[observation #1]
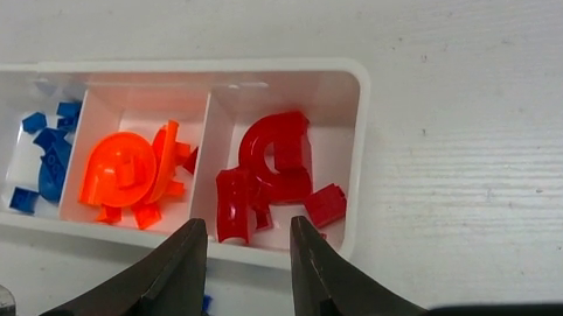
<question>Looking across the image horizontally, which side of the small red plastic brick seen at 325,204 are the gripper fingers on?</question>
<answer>left</answer>
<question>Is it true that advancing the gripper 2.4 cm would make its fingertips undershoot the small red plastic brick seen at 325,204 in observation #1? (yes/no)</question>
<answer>Yes.</answer>
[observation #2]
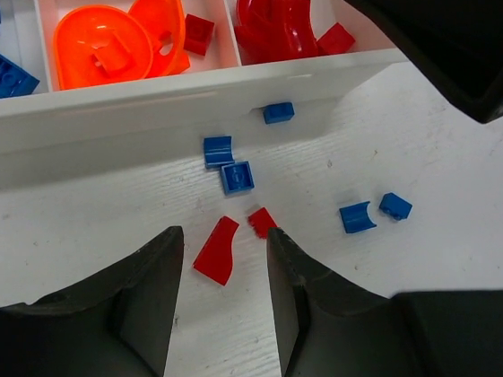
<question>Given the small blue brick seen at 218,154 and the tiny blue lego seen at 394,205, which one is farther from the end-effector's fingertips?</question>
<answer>tiny blue lego</answer>
